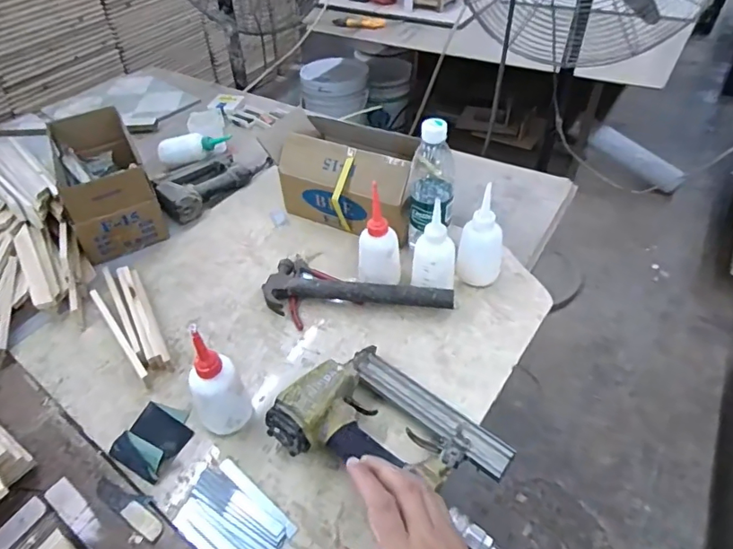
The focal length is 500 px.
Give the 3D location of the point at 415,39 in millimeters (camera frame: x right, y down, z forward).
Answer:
(164, -791, 1649)

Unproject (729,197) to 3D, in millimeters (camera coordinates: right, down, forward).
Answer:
(1292, -279, 1876)

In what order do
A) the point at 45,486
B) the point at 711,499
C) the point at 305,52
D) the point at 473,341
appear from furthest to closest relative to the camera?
1. the point at 305,52
2. the point at 711,499
3. the point at 473,341
4. the point at 45,486

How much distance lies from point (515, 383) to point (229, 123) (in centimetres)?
103.2

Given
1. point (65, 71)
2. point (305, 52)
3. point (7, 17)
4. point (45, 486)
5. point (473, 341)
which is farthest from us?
point (305, 52)

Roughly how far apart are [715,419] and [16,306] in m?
1.543

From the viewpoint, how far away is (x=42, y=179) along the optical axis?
2.855 feet

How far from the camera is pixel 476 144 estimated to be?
7.188ft

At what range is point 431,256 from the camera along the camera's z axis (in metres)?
0.694

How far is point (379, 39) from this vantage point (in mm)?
1626

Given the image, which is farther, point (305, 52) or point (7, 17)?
point (305, 52)

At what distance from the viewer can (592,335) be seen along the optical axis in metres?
1.522

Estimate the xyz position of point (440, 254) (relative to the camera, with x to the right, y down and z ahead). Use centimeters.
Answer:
(10.0, -2.9, 69.2)

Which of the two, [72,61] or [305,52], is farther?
[305,52]

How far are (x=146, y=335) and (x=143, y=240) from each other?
220 mm

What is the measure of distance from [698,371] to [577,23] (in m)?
0.961

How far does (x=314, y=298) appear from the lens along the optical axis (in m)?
0.736

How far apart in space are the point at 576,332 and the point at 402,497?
1.258 metres

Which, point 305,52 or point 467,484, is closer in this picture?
point 467,484

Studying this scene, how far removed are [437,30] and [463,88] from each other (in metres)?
0.432

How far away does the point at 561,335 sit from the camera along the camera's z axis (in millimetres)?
1532

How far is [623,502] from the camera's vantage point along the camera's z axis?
47.23 inches

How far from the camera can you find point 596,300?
161.1 centimetres
